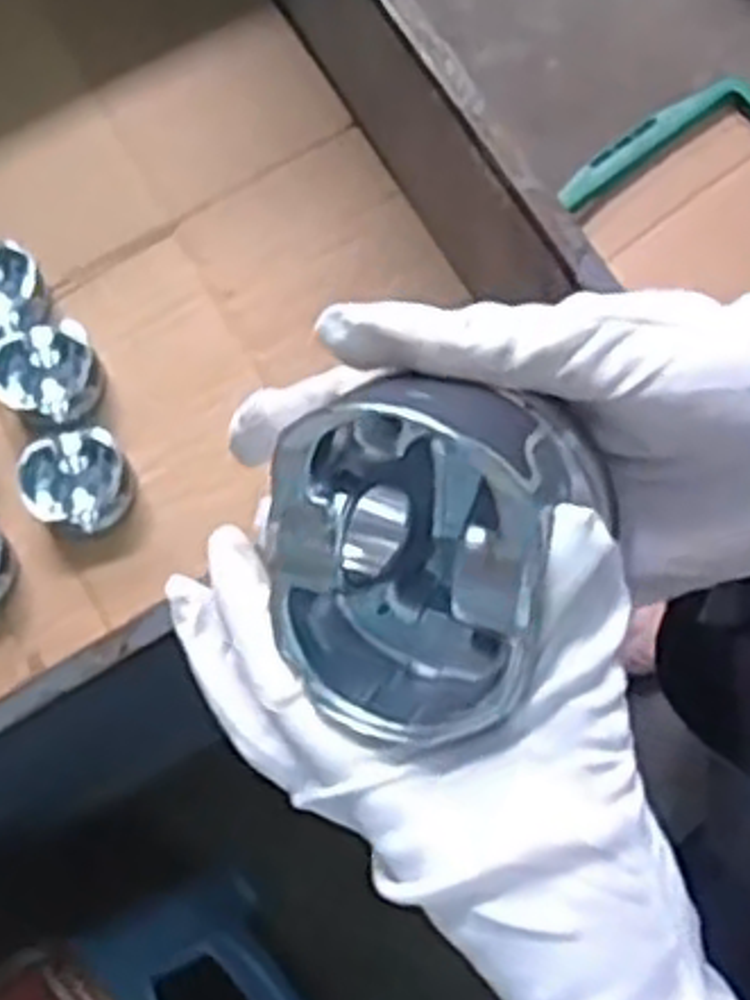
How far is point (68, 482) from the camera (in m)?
1.046
